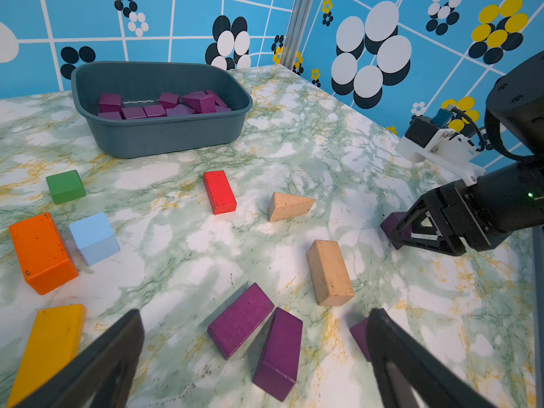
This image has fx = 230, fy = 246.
- If the gripper pulled the yellow block near (50, 349) sideways toward itself, which way would the yellow block near (50, 349) slide, left or right, from the camera's view?
= right
- If motion from the purple wedge's position to the yellow block near (50, 349)'s position continued one more equal step, would it end up to the left or right of the yellow block near (50, 349)?
= left
- When a scanner sweeps this picture from top to bottom, does it reach the yellow block near (50, 349) later than the purple wedge?
= yes
- Should the camera swing right or left to bring the purple wedge toward the centre of the view?
= right
- Suppose the photo fades out column by column, beginning on the right. Is the storage bin near (166, 137) gone before the middle of the picture?
= no
